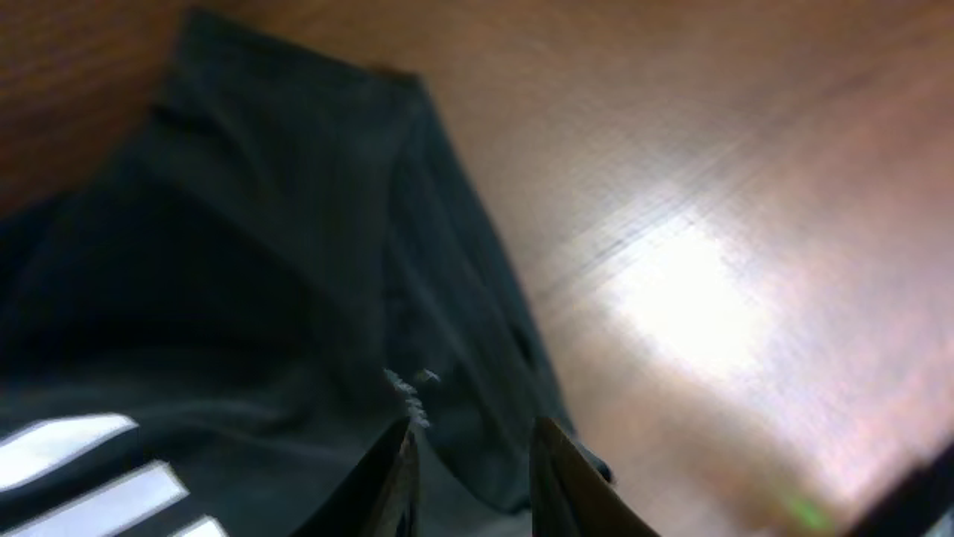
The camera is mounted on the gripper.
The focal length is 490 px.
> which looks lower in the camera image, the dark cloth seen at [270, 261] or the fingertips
the fingertips
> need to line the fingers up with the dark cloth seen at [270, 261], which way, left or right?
left
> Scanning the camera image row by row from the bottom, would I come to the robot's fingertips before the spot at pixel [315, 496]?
no
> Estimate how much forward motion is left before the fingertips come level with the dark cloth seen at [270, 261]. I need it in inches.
approximately 4.0 inches
